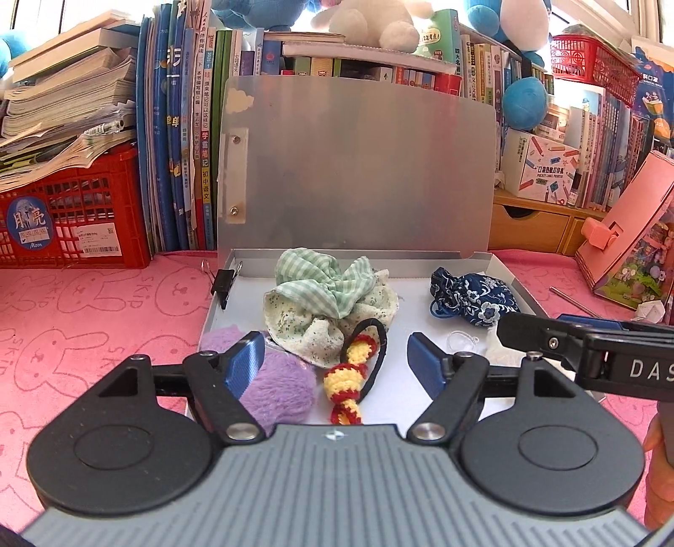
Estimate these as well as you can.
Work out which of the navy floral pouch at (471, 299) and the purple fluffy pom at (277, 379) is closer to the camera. the purple fluffy pom
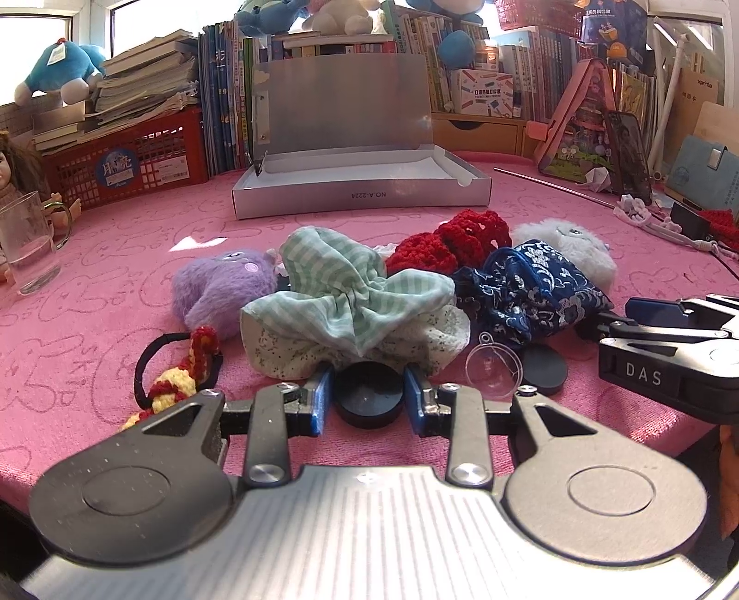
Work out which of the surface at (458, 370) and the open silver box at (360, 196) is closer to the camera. the surface at (458, 370)
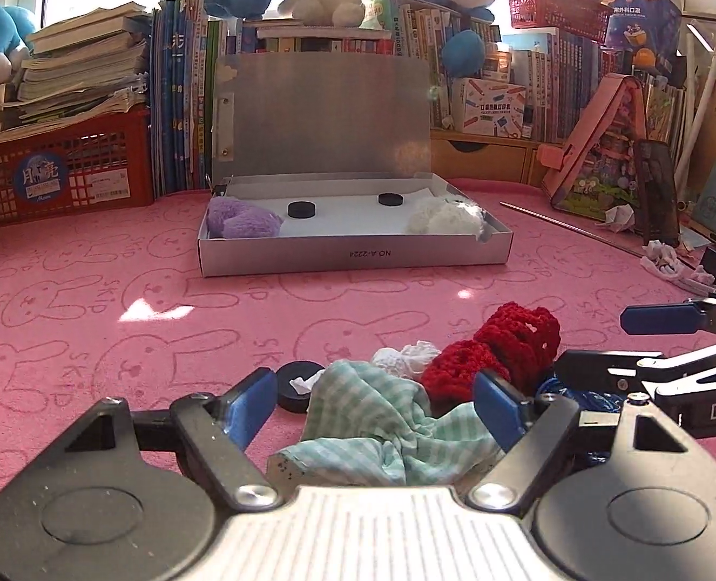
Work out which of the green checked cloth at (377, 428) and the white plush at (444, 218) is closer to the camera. the green checked cloth
